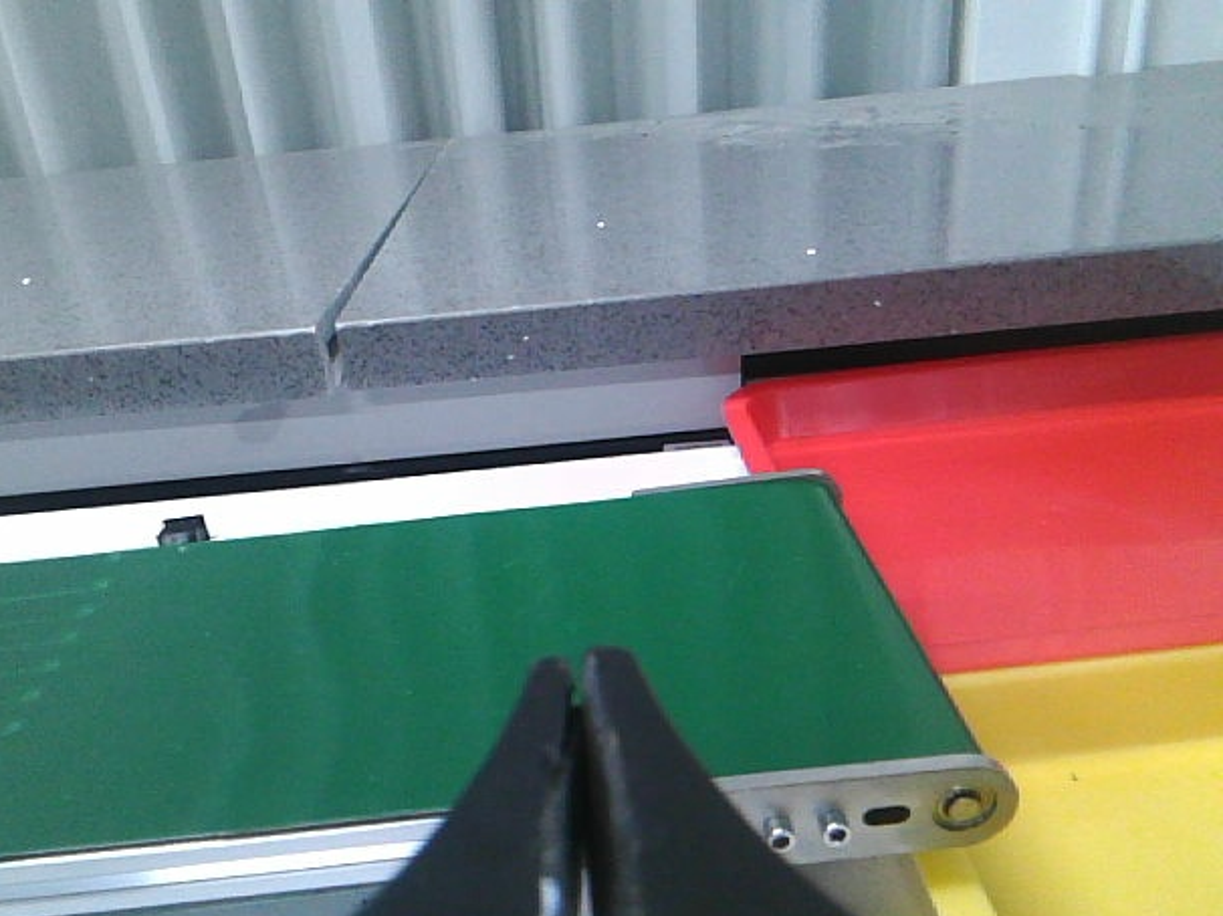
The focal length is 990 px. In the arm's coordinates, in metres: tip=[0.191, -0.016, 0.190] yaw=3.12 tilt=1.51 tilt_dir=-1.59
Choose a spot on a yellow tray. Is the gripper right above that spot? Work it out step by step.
Yellow tray: at (1104, 876)
Where the gripper would land: below the image
Offset right in the image ≈ 0.138 m
Offset up in the image ≈ 0.127 m
Image right, in the arm's axes = (cos(yaw), sin(yaw)) = (cos(3.12), sin(3.12)) = (-1.000, 0.022)
Image up, in the arm's axes = (-sin(yaw), cos(yaw)) = (-0.022, -1.000)
Move = offset right · image right + offset up · image up = 0.138 · (-1.000, 0.022) + 0.127 · (-0.022, -1.000) = (-0.141, -0.124) m
Target = tip + move = (0.191, -0.016) + (-0.141, -0.124) = (0.050, -0.140) m
Length of the move = √((-0.141)² + (-0.124)²) = 0.188 m
Lined up (within 0.02 m)? 0.188 ≥ 0.02, so no
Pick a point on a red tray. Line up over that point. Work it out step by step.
Red tray: at (1032, 493)
Where the gripper would land: below the image
Offset right in the image ≈ 0.206 m
Offset up in the image ≈ 0.348 m
Image right, in the arm's axes = (cos(yaw), sin(yaw)) = (cos(3.12), sin(3.12)) = (-1.000, 0.022)
Image up, in the arm's axes = (-sin(yaw), cos(yaw)) = (-0.022, -1.000)
Move = offset right · image right + offset up · image up = 0.206 · (-1.000, 0.022) + 0.348 · (-0.022, -1.000) = (-0.214, -0.343) m
Target = tip + move = (0.191, -0.016) + (-0.214, -0.343) = (-0.023, -0.359) m
Length of the move = √((-0.214)² + (-0.343)²) = 0.404 m
Lined up to begin with (within 0.02 m)? 0.404 ≥ 0.02, so no
